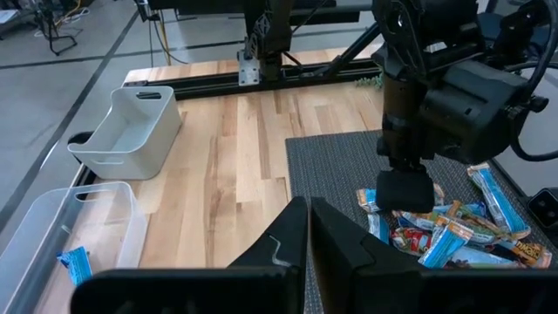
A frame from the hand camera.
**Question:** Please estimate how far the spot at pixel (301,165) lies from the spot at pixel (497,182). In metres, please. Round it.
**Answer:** About 0.33 m

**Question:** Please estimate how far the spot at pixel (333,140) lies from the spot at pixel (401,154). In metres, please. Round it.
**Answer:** About 0.23 m

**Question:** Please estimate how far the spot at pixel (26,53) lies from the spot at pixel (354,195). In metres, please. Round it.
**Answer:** About 3.77 m

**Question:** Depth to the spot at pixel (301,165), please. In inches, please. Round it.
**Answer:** About 21 in

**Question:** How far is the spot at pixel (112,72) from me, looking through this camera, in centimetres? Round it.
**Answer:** About 249 cm

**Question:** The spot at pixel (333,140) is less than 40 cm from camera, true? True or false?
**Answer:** False

